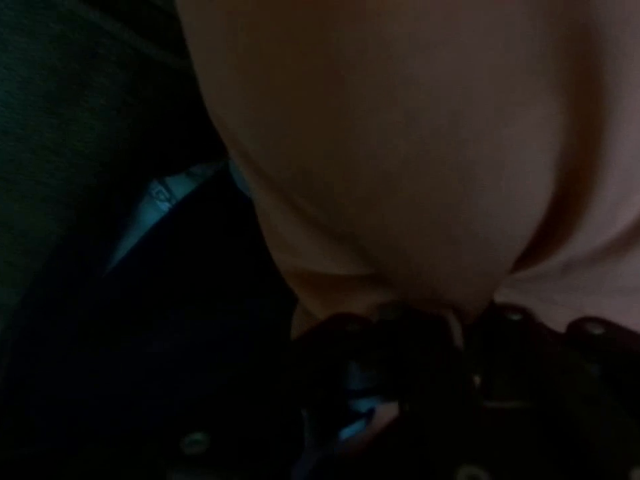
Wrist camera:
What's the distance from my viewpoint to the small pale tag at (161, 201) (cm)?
Approximately 20.0 cm.
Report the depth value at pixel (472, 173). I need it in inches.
Approximately 4.1 in.
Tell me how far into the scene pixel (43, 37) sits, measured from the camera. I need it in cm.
Approximately 24.3 cm.
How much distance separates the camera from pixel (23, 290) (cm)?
Approximately 32.5 cm.
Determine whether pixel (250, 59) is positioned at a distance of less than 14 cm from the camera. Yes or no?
Yes.
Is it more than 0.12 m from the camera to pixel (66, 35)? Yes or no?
Yes.
